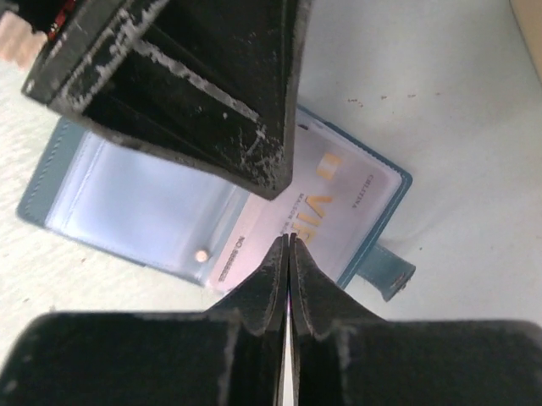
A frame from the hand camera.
Depth of the surface at <134, 304> from the viewer in centimetres? Round it. Leave out the unit.
=> 19
Could you estimate how far the surface at <267, 118> is from the camera in centimetres? Round it. Leave out the unit.
=> 11
Which one is deeper in the image, the surface at <469, 173> or the surface at <360, 178>?
=> surface at <469, 173>
distance camera the surface at <405, 72>
I need it in centimetres. Round it. Leave out the unit.
=> 17
How far is it from the surface at <405, 72> over to the surface at <29, 265> in centimetres? Round it. Leave out the unit.
=> 20
